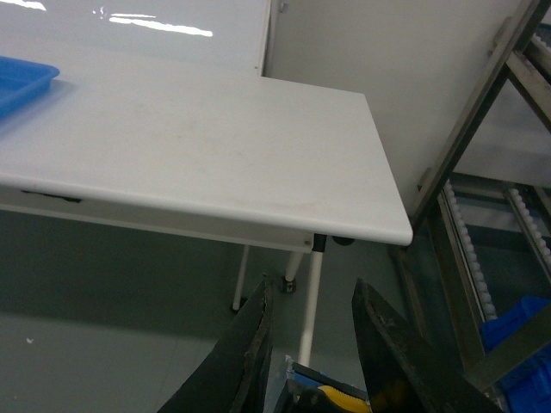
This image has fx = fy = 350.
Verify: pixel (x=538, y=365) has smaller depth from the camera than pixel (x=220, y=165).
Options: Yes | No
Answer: No
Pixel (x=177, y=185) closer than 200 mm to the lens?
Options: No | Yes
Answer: No
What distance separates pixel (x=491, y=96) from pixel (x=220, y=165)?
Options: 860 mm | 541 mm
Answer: 860 mm
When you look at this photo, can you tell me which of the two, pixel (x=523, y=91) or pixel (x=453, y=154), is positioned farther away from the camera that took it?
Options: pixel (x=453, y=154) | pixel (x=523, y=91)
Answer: pixel (x=453, y=154)
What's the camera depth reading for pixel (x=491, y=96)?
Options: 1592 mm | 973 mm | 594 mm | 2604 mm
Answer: 973 mm
